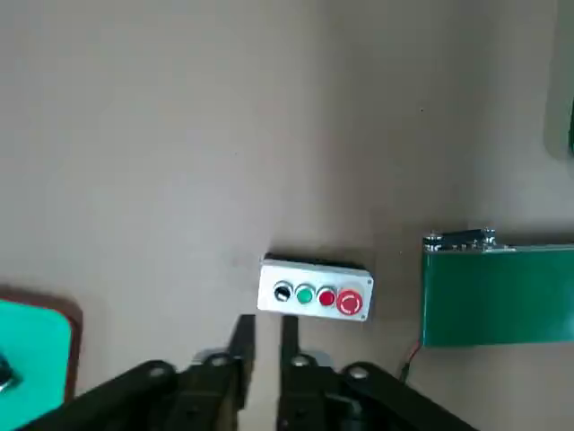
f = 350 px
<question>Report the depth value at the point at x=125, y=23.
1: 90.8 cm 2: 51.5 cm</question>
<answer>2</answer>
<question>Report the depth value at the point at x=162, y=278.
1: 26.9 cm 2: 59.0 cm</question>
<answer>2</answer>
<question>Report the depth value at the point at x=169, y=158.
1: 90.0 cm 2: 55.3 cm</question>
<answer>2</answer>
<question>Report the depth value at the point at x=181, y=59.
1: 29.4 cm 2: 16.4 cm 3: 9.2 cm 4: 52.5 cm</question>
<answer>4</answer>
